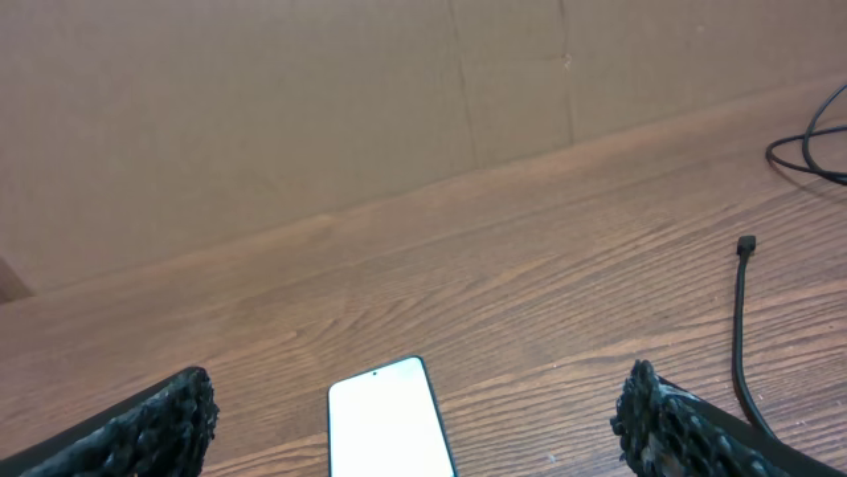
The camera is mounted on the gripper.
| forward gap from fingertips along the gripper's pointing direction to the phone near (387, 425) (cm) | 12.7 |
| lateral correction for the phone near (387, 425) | left |
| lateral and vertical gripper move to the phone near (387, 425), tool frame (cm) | left by 2.4, down by 16.1 |
